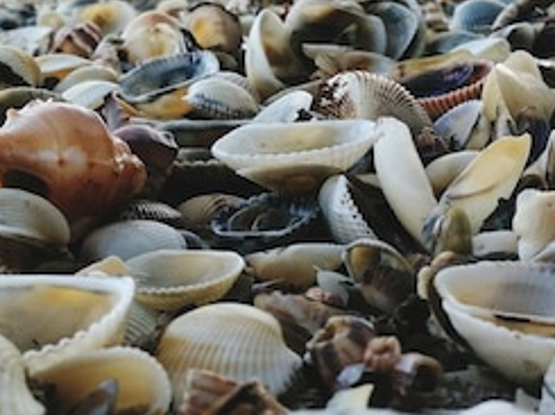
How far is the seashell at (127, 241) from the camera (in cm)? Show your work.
Edge pixels: (81, 252), (185, 231)
Physical span ≈ 2.4 cm
Span in pixels = √((185 - 81)² + (252 - 231)²) = 106 px
Focal length ≈ 1150 px
Depth = focal length · physical span / span in pixels = 1150 · 2.4 / 106 = 26.0 cm
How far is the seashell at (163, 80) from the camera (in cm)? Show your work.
Edge pixels: (119, 91), (219, 69)
Physical span ≈ 3.6 cm
Span in pixels = √((219 - 119)² + (91 - 69)²) = 102 px
Depth = focal length · physical span / span in pixels = 1150 · 3.6 / 102 = 40.6 cm
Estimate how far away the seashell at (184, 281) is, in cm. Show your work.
Edge pixels: (135, 291), (245, 263)
Physical span ≈ 2.4 cm
Span in pixels = √((245 - 135)² + (291 - 263)²) = 114 px
Depth = focal length · physical span / span in pixels = 1150 · 2.4 / 114 = 24.2 cm
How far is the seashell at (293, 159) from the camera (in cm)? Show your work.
Edge pixels: (211, 153), (371, 150)
Physical span ≈ 4.1 cm
Span in pixels = √((371 - 211)² + (153 - 150)²) = 160 px
Depth = focal length · physical span / span in pixels = 1150 · 4.1 / 160 = 29.5 cm
